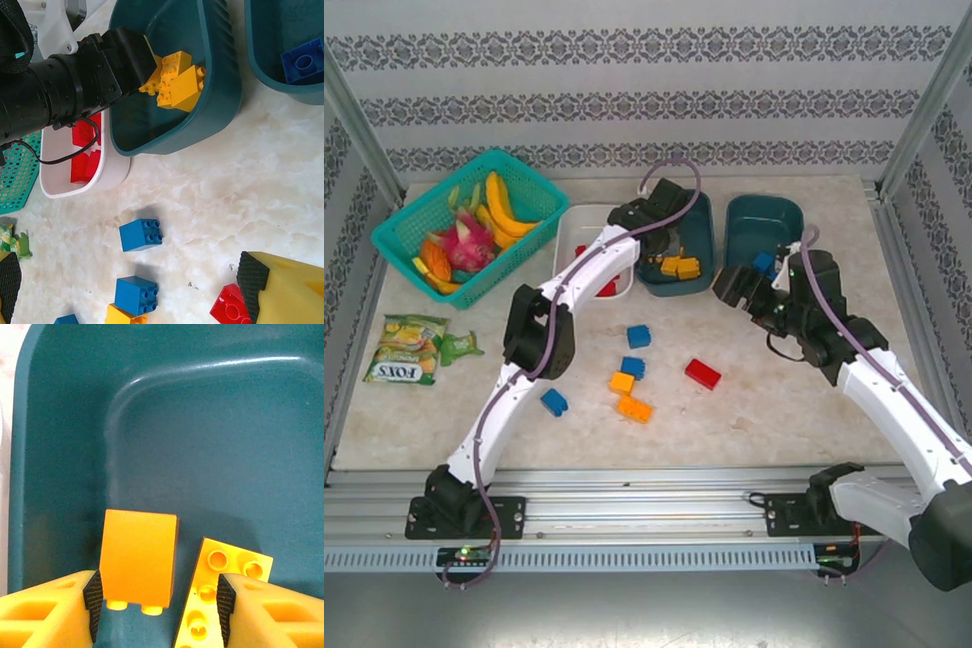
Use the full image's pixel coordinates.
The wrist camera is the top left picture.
Q1. Operator here: in the gripper camera, should I jog up or down to aim at the blue brick at (304, 61)?
A1. up

Q2. Along the approach axis only, how far from the fingertips to the blue brick at (304, 61)? I need it in m.
A2. 0.181 m

Q3. Left or right of the claw is the blue brick at (304, 61)?
A3. right

